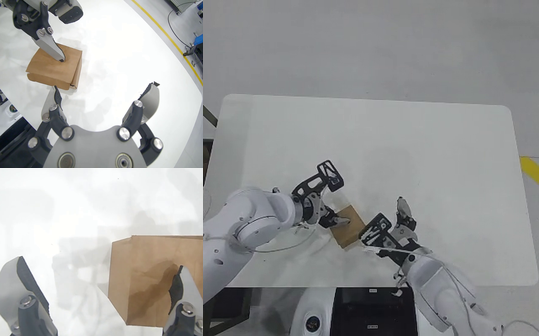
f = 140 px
Input: Checking: how far is point (178, 184) from my camera right now?
Output: About 0.219 meters from the camera.
Input: Compute the depth of the carton seen at (152, 262) in camera coordinates.
Output: 0.120 meters from the camera.
Input: Report the depth value at point (150, 241).
Output: Maybe 0.119 meters.
Input: Can you estimate how far the carton seen at (152, 262) is from point (70, 207)?
Output: Around 0.130 meters, point to point.
